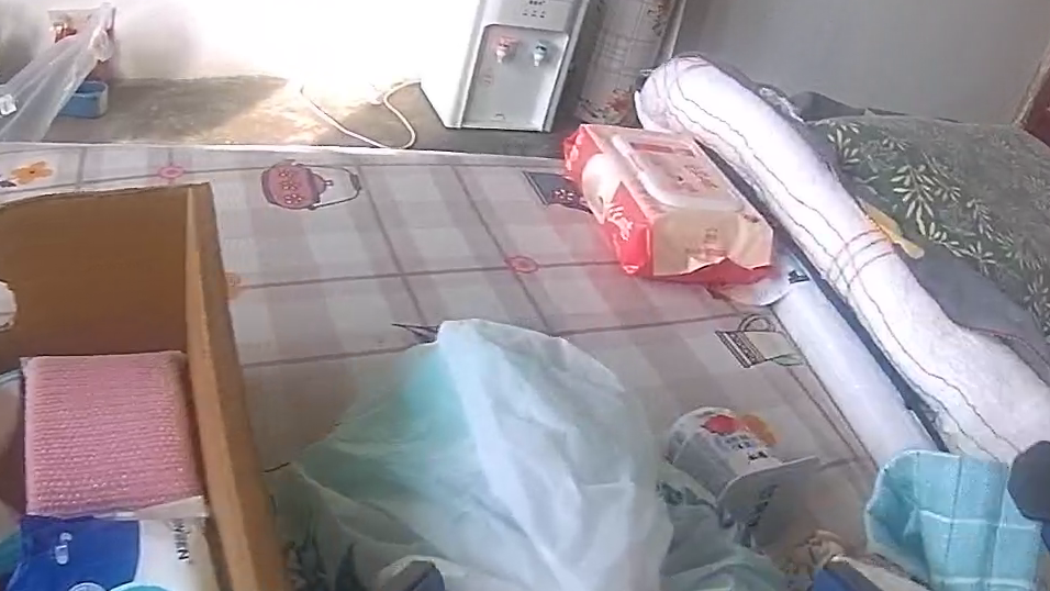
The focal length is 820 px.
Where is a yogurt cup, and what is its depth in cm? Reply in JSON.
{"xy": [718, 449], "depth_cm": 41.6}
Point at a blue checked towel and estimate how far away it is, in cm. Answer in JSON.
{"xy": [950, 527], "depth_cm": 36.6}
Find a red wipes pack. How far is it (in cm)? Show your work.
Pixel: (677, 197)
Opposite edges: (580, 197), (762, 216)
Size in pixels = sqrt((762 - 580)^2 + (216 - 197)^2) = 183 px
Actual size: about 14.4 cm
Depth = focal length * actual size / size in pixels = 820 * 14.4 / 183 = 64.5 cm
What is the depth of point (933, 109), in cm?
258.9
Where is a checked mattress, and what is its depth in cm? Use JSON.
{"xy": [424, 251], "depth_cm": 56.0}
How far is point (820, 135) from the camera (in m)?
0.693
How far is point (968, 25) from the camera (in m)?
2.383
